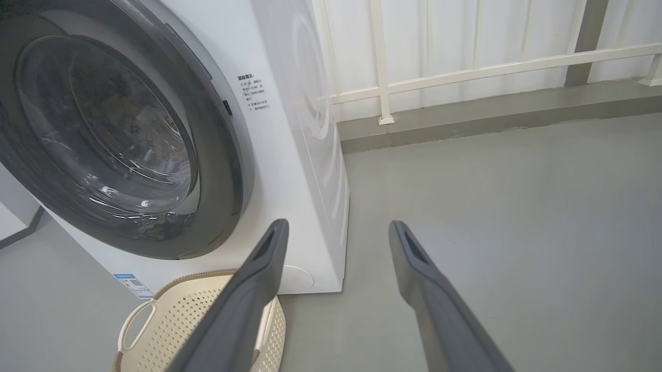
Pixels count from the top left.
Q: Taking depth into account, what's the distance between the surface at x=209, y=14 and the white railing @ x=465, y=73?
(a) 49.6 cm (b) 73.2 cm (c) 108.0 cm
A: (c) 108.0 cm
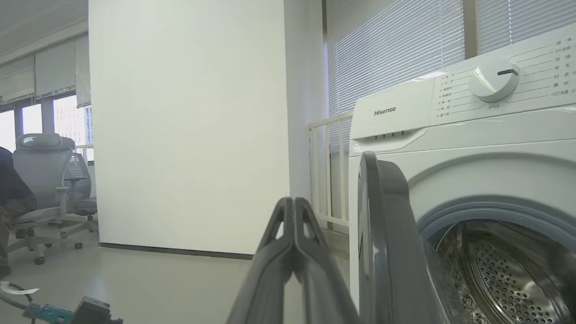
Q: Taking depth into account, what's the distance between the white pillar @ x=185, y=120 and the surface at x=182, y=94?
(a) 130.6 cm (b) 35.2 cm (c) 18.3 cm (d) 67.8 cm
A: (c) 18.3 cm
